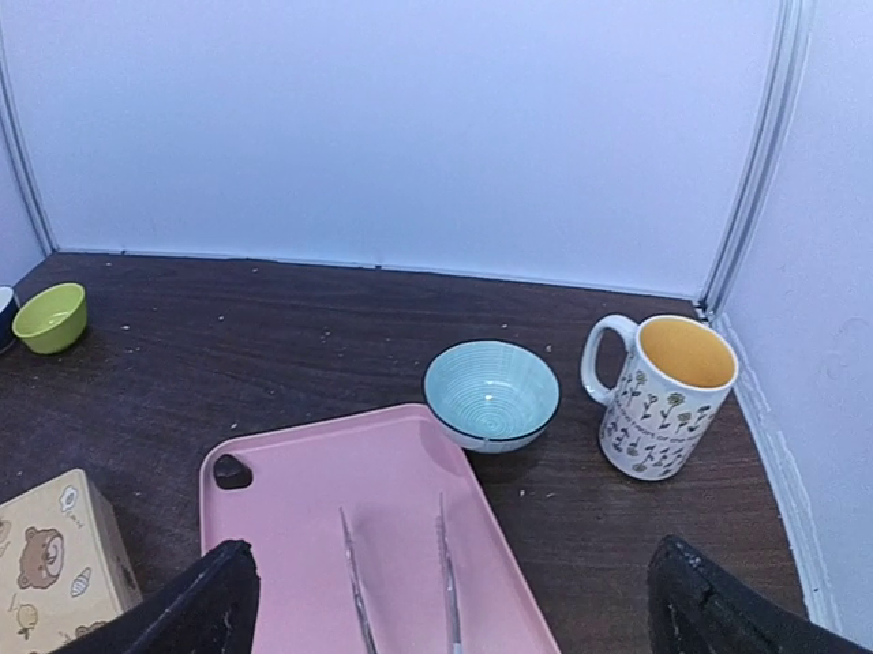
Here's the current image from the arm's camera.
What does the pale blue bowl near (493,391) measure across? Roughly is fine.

approximately 11 cm

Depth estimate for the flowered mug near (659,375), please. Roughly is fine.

approximately 30 cm

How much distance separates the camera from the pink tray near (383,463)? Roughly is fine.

approximately 37 cm

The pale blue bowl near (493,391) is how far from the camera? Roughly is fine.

approximately 42 cm

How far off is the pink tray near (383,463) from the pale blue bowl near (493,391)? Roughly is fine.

approximately 12 cm

